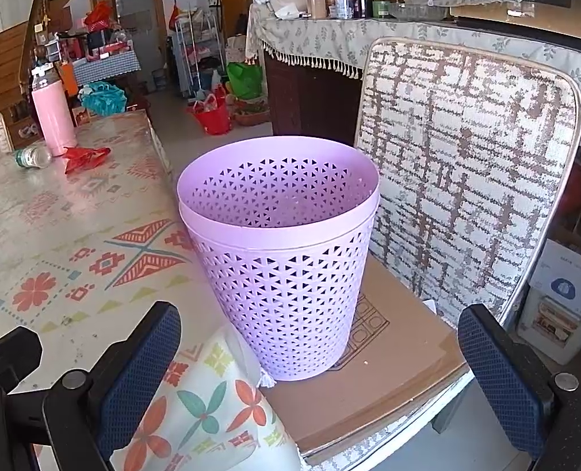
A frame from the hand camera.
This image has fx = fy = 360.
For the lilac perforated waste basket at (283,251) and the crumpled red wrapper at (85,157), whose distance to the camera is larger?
The crumpled red wrapper
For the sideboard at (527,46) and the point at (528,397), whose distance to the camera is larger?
The sideboard at (527,46)
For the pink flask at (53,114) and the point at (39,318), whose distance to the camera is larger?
The pink flask at (53,114)
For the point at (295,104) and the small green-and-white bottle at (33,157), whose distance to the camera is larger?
The point at (295,104)
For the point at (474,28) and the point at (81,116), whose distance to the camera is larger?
The point at (81,116)
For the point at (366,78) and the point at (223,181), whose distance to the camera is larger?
The point at (366,78)
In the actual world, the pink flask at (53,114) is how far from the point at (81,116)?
Approx. 2254 mm
